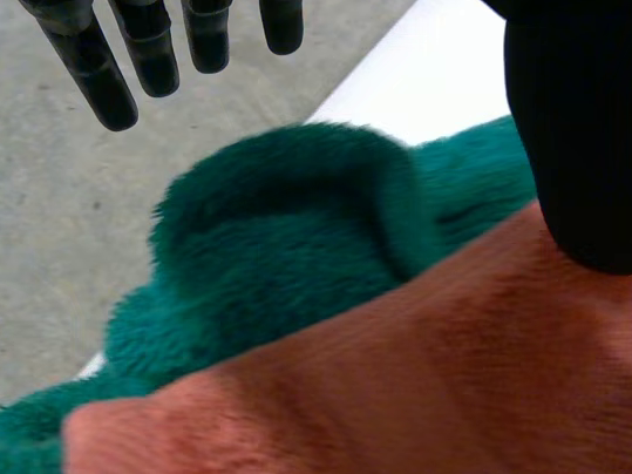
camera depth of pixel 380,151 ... 12.1 cm
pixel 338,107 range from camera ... 47.8 cm
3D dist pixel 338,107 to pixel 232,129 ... 12.3 cm
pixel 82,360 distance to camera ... 44.8 cm
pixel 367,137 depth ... 12.2 cm
